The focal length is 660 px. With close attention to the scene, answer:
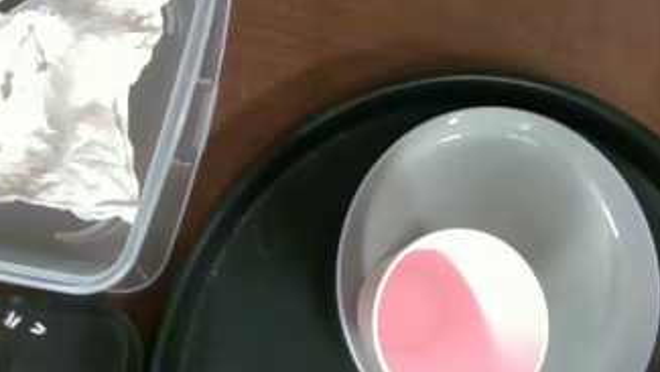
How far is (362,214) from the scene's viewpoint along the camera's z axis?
361 millimetres

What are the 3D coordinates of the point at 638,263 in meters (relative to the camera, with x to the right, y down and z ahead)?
(0.178, 0.044, 0.382)

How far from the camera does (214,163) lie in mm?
358

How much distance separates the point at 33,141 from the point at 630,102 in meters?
0.350

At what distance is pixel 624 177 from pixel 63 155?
1.039ft

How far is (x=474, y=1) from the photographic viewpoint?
1.329ft

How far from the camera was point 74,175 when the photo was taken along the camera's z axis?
30.3 cm

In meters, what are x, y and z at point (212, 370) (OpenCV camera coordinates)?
(-0.059, 0.092, 0.342)

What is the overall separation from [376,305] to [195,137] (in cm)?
13.0

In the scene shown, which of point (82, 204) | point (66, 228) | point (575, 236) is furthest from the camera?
point (575, 236)

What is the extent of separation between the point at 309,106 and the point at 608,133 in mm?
180

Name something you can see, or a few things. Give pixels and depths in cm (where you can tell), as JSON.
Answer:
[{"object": "clear box", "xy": [183, 3]}, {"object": "white napkin", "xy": [23, 80], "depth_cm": 29.3}]

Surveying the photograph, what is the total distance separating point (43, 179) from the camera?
294mm

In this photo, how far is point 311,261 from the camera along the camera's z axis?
0.359m

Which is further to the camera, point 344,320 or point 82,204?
point 344,320

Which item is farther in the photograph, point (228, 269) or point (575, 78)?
point (575, 78)

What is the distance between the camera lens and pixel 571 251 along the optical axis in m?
0.388

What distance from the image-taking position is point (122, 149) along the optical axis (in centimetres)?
32.7
